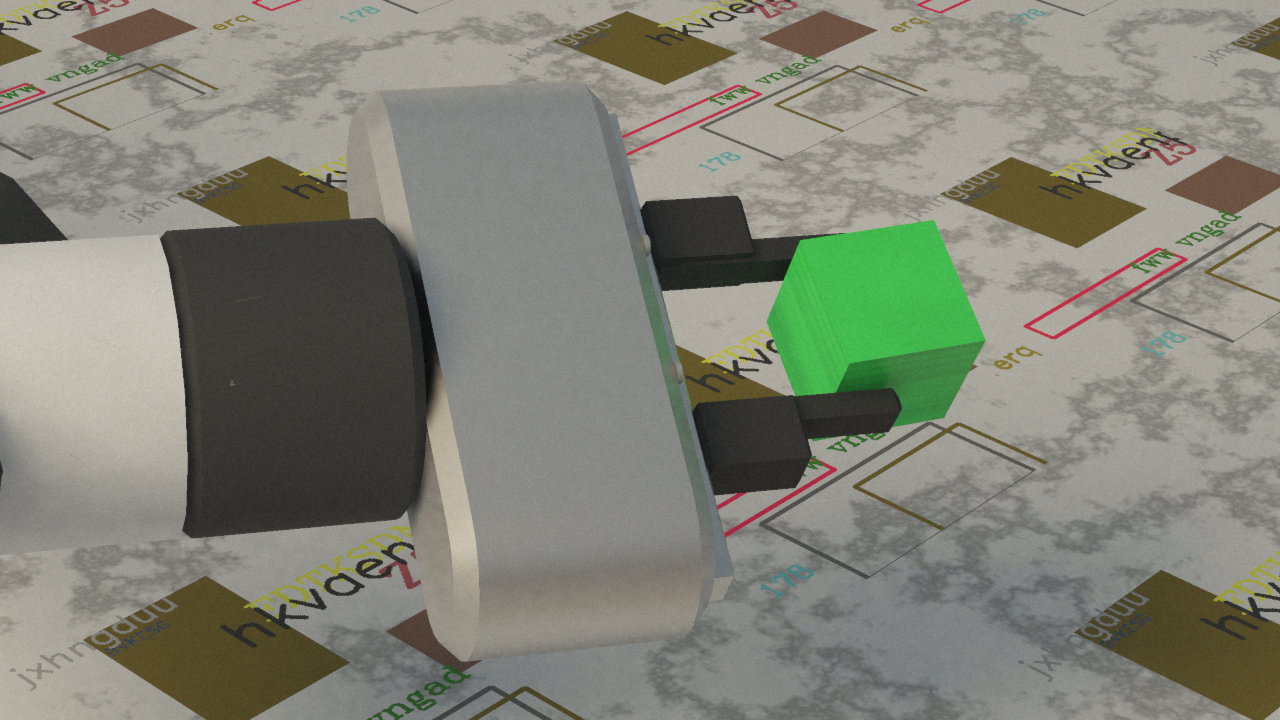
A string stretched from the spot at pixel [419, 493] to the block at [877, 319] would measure 111 millimeters.
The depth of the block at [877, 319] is 650 millimeters.
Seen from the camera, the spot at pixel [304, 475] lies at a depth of 606 millimeters.
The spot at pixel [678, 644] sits 806 millimeters from the camera.
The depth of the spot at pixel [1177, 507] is 874 millimeters.
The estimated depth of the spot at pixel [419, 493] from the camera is 624 millimeters.
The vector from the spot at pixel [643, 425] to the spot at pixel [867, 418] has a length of 62 millimeters.
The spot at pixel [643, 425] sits 616 millimeters from the camera.
